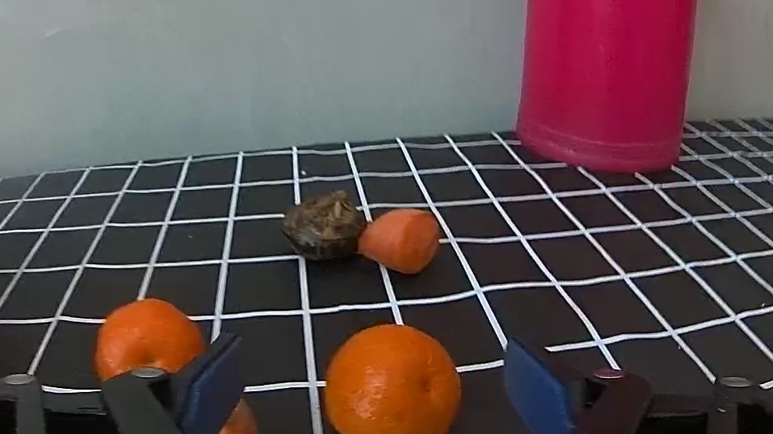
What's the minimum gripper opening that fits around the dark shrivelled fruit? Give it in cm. around 4.0 centimeters
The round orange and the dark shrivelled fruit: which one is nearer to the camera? the round orange
